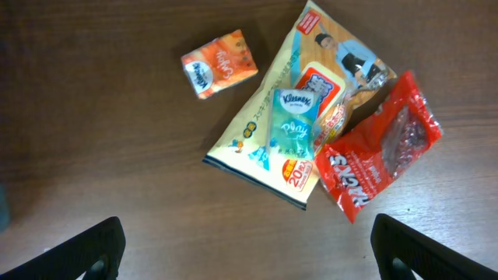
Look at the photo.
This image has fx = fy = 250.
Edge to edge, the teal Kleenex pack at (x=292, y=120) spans 5 centimeters.
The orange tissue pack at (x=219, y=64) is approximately 8 centimeters in width.
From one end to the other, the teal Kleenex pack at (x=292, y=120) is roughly 7 centimeters.
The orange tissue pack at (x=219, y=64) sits 28 centimeters from the camera.
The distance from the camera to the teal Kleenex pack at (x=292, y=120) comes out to 27 centimeters.
